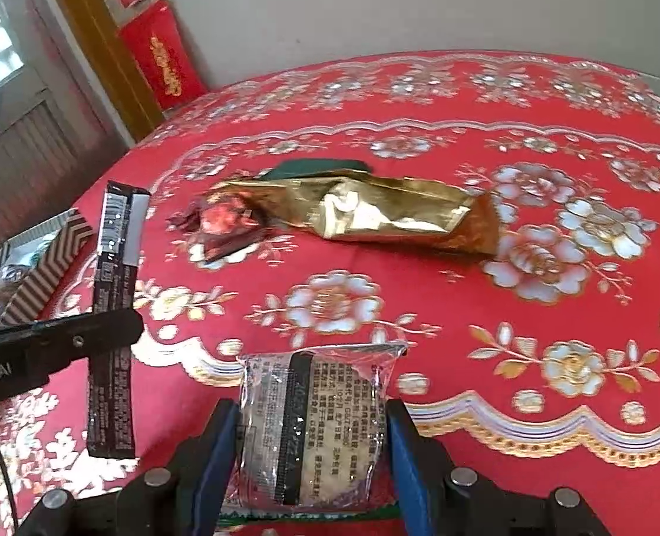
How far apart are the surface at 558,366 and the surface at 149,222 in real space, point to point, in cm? roughly 34.2 cm
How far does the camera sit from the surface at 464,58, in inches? Roughly 17.9 in.
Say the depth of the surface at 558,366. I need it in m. The surface at 558,366 sits about 0.131 m away.
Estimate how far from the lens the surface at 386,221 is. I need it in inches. I'd estimate 7.5 in.
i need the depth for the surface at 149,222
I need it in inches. Approximately 12.5 in.
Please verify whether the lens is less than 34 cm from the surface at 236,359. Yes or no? yes
